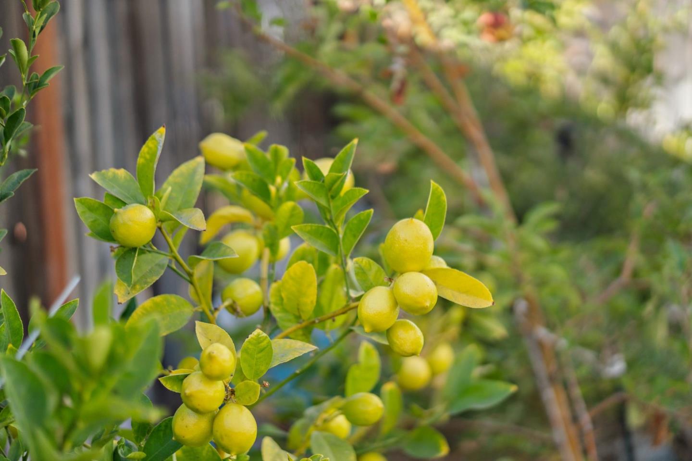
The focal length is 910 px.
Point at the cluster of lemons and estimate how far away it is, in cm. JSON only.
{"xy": [410, 300], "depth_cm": 62.9}
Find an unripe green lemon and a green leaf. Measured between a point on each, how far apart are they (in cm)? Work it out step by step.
Unripe green lemon: at (408, 245), depth: about 64.2 cm
Green leaf: at (460, 287), depth: about 65.6 cm
Difference across the image: about 4.9 cm
Depth difference = 65.6 - 64.2 = 1.4 cm
Straight-line distance = sqrt(difference across the image^2 + depth difference^2) = sqrt(4.9^2 + 1.4^2) = 5.1 cm
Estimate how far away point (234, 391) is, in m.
0.646
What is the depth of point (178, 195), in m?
0.709
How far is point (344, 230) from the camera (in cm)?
69.7
